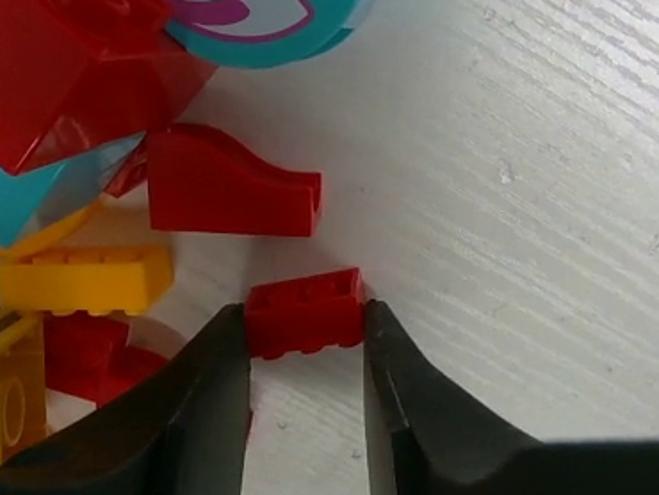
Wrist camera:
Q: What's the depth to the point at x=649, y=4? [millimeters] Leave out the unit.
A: 129
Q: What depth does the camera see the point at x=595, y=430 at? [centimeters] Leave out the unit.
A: 15.5
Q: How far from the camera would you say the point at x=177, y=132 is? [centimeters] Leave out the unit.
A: 13.3
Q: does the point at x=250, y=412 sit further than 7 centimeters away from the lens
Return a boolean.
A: True
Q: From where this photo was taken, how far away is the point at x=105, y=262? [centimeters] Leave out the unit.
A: 14.1
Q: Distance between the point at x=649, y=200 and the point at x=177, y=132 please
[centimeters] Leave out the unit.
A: 9.3
